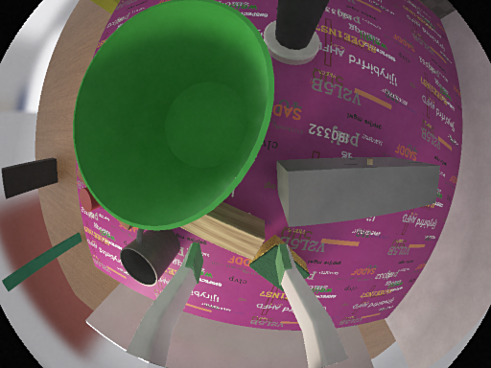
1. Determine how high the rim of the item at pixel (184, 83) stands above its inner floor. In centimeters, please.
16 centimetres.
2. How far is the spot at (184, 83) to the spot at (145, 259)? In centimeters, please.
32 centimetres.
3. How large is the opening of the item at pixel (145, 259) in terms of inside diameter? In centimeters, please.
7 centimetres.
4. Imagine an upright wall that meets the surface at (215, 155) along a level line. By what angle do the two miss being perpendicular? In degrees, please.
0°.
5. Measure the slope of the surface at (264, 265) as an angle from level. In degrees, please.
0°.
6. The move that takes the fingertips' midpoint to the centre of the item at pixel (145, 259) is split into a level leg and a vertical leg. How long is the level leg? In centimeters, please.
20 centimetres.
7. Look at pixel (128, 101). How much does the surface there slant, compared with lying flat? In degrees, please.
83°.
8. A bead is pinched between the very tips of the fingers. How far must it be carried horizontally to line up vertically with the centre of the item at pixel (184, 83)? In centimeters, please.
14 centimetres.
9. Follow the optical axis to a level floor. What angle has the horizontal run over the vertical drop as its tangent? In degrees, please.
13°.
